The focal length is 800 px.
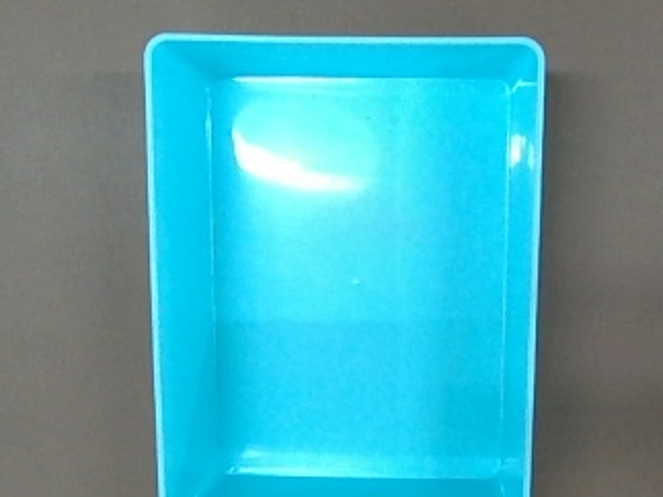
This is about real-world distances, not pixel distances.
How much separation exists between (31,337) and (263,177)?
21.6 cm

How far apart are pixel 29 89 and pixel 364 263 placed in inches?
10.76

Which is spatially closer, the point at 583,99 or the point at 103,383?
the point at 583,99

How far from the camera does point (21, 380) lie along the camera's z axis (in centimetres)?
63.5

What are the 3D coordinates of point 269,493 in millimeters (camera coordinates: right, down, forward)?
(-45, 180, 581)

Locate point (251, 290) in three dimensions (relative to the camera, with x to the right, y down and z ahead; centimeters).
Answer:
(-5.8, 3.2, 60.9)

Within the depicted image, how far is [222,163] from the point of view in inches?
23.85

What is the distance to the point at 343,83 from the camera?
59.1cm

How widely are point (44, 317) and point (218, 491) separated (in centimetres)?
18.8

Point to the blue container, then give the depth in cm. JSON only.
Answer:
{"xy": [358, 309], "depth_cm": 59.9}

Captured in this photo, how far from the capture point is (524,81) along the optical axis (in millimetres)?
526

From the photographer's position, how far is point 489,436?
592 millimetres

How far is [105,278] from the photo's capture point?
0.621 metres

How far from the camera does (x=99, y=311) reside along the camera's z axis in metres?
0.624

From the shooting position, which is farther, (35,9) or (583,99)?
(35,9)

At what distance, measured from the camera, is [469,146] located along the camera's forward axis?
0.582m

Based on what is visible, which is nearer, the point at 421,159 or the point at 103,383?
the point at 421,159

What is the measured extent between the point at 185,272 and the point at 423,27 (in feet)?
0.792
